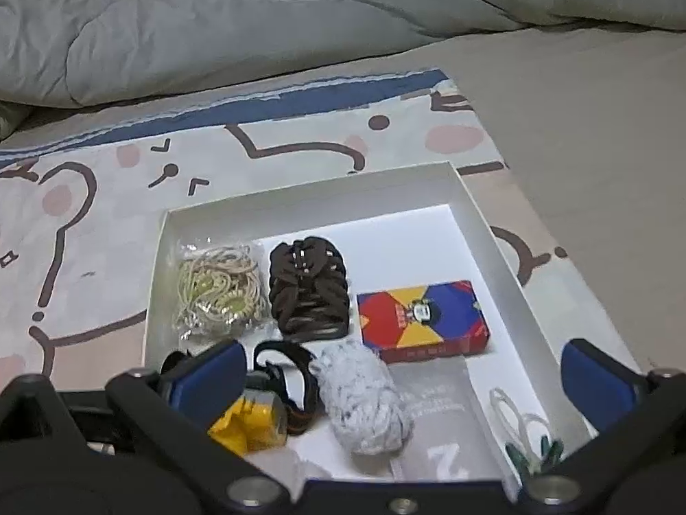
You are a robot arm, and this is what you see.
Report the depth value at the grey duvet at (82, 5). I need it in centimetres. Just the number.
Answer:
66.3
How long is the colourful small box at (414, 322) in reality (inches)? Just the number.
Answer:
3.6
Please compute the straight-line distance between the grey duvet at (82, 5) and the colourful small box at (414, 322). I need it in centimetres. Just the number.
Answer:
74.6
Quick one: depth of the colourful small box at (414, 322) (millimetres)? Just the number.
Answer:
371
